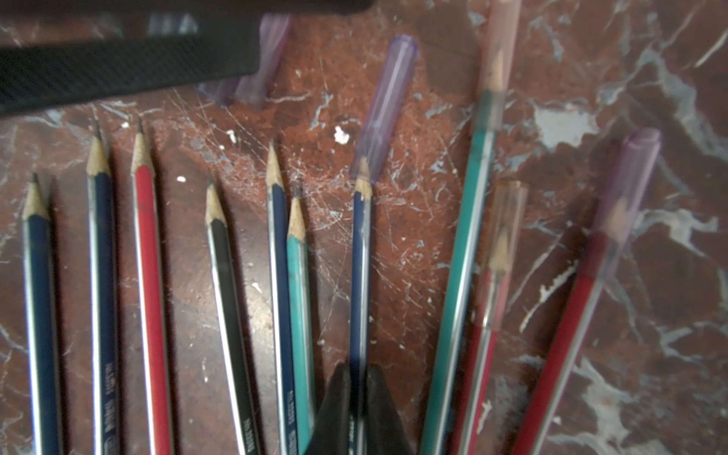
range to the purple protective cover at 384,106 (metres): 0.09
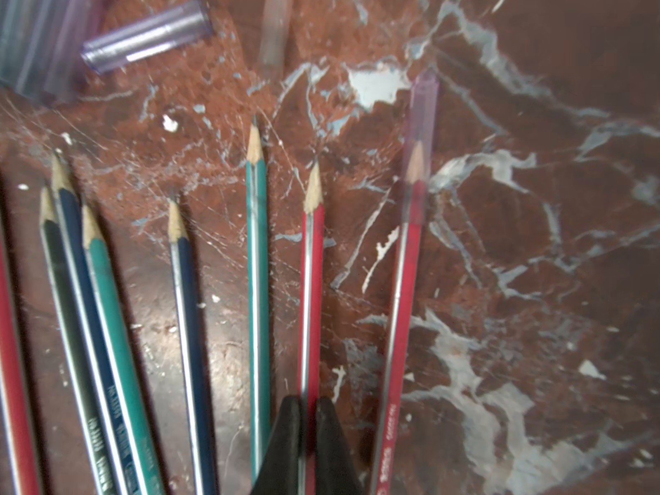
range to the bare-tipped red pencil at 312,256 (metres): 0.10
